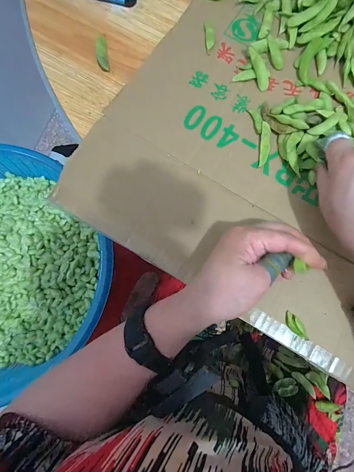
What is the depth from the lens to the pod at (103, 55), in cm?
32.8
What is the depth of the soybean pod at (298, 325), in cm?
27.1
